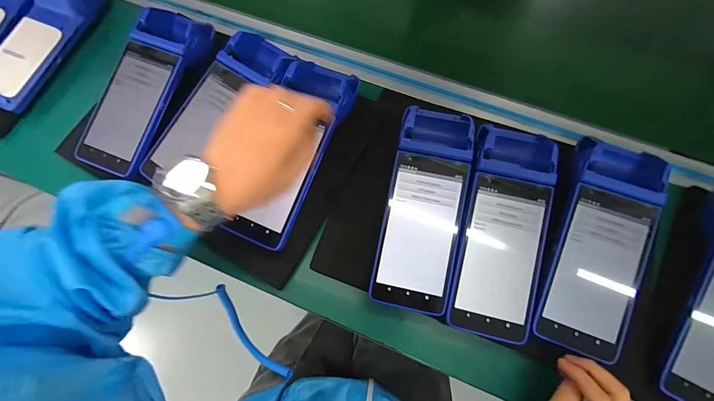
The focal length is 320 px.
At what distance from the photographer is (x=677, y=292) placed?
319mm

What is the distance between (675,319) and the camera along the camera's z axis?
31.1 centimetres

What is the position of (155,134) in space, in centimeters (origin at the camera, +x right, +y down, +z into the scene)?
(-24.5, -8.0, 39.3)

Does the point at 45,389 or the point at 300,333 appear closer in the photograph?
the point at 45,389

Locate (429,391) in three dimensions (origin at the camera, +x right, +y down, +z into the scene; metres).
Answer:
(0.102, 0.269, 0.454)

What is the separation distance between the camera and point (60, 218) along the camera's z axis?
0.772 feet

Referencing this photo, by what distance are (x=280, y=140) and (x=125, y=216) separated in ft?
0.40

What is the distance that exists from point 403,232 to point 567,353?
0.19m

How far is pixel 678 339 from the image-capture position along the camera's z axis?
304mm

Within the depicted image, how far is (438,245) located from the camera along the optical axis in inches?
13.29

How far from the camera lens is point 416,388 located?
45.8 centimetres

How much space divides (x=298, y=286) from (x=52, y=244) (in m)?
0.23

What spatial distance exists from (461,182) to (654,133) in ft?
2.06

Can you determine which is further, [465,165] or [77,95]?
[77,95]

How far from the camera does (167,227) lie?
244 millimetres

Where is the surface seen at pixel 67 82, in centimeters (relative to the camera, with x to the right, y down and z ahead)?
(-40.1, -16.3, 44.7)

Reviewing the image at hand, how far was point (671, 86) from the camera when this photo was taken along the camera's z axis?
659 millimetres

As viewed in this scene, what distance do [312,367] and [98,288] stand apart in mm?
330

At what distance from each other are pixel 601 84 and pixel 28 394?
91.8 cm

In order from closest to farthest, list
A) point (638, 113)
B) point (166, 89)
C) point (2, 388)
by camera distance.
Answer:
point (2, 388) → point (166, 89) → point (638, 113)

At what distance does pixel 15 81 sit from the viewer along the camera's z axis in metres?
0.42

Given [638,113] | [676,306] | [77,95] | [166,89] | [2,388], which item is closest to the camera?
[2,388]

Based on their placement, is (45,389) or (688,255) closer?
(45,389)
